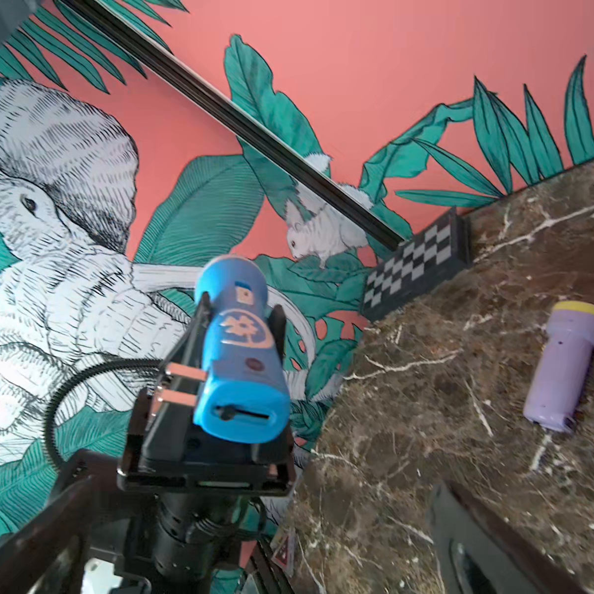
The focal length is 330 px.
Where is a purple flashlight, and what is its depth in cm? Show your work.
Location: (578, 324)
Edges: (540, 424), (587, 303)
Size in the image = sqrt((587 - 540)^2 + (424 - 303)^2) = 130 px
Physical size ≈ 12.3 cm
Depth = focal length * physical size / size in the image = 330 * 12.3 / 130 = 31.2 cm
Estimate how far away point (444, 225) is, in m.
0.623
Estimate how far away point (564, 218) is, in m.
0.451
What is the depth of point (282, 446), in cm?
18.3
